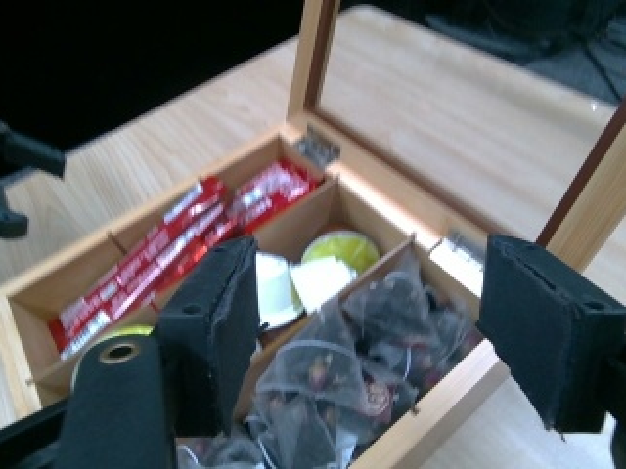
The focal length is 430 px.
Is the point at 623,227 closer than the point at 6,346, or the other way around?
the point at 6,346

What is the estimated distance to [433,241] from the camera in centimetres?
23.9

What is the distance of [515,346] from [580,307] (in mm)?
22

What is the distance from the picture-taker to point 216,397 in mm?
72

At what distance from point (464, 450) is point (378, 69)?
238 mm

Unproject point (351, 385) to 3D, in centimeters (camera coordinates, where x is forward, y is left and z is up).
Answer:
(21.5, -2.0, -7.7)

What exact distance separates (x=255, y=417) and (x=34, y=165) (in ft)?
0.858

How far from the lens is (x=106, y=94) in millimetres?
1177

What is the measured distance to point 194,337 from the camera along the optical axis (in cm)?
6.9

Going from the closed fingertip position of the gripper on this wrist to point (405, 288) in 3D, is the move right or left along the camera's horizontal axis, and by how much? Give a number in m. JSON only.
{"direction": "right", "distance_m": 0.035}

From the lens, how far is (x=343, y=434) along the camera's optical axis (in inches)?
8.25

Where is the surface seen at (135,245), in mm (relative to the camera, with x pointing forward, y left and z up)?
(299, 122, -7)

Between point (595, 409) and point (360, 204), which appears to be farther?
point (360, 204)

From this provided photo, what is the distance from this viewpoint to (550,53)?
149.1 cm

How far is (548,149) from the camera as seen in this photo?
0.213 meters

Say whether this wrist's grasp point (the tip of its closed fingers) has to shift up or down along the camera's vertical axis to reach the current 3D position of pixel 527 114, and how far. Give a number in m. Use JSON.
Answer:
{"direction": "up", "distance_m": 0.073}

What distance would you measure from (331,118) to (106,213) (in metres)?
0.241

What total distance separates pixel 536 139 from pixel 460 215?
5.7cm

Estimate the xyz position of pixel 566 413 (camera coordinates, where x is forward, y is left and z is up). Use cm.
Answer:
(7.1, -4.4, -3.1)

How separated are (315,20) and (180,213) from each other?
156 mm

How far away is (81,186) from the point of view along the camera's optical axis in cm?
43.9

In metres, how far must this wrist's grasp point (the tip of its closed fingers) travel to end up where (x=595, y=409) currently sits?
0.059

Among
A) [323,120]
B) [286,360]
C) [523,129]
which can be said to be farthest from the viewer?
[323,120]

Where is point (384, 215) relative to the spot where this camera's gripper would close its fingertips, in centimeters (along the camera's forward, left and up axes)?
(14.5, -2.9, 1.8)

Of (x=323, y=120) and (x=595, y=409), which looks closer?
(x=595, y=409)

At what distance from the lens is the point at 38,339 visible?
0.866 ft

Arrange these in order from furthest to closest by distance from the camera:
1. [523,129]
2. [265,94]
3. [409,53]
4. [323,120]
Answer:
[265,94] > [323,120] > [409,53] > [523,129]
